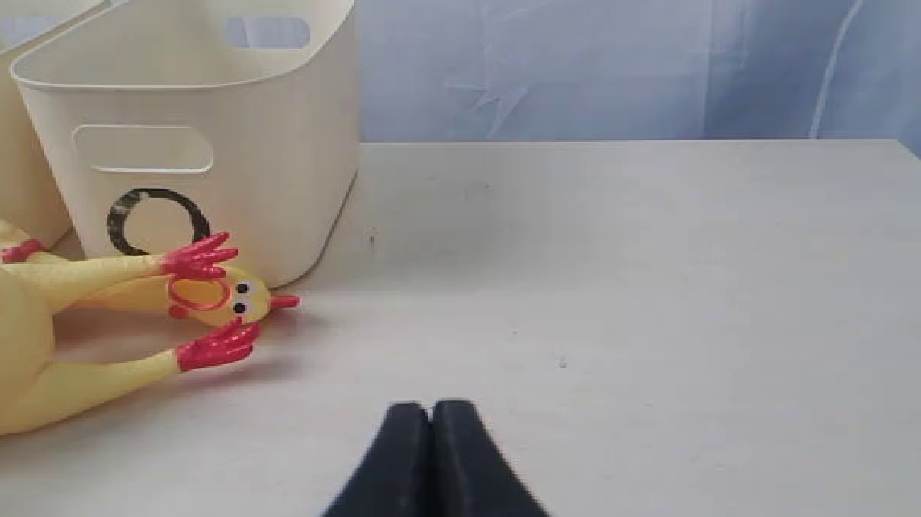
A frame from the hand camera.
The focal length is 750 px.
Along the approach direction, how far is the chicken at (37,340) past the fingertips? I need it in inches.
9.3 in.
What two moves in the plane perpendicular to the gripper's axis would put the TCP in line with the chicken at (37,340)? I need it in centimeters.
Left by 19.1 cm, then down by 9.9 cm.
